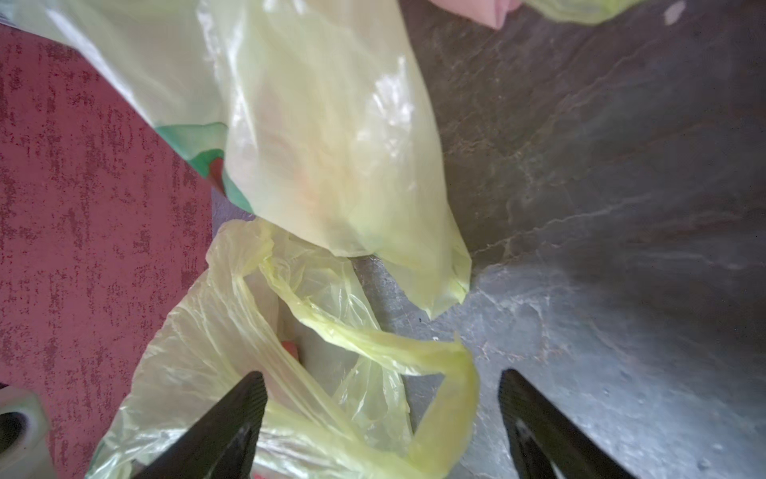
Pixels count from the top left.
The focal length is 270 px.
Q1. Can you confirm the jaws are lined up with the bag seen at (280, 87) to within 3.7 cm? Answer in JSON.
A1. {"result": false}

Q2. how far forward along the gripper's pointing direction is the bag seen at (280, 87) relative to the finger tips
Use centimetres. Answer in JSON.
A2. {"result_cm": 1.0}

